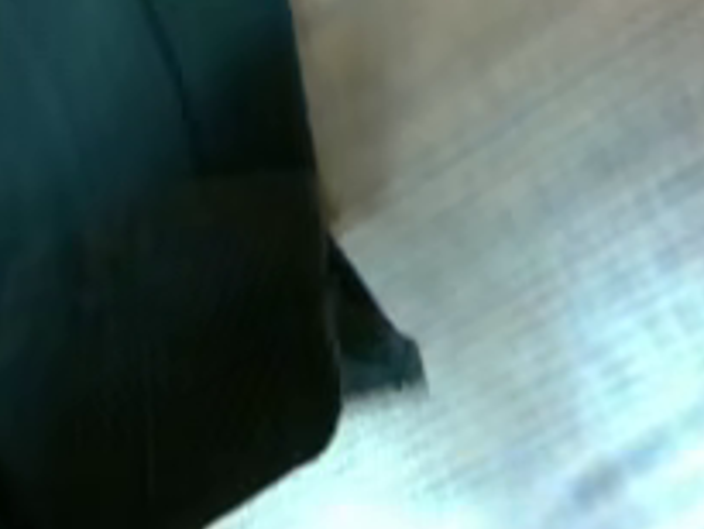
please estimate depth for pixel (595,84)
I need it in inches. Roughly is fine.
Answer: 7 inches
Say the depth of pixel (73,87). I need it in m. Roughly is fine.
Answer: 0.16 metres
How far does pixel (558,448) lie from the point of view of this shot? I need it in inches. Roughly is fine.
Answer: 7 inches
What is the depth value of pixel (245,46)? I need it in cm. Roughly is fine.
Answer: 16 centimetres
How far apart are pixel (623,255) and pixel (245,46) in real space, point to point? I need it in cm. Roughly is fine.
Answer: 6 centimetres
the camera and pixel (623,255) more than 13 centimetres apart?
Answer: yes
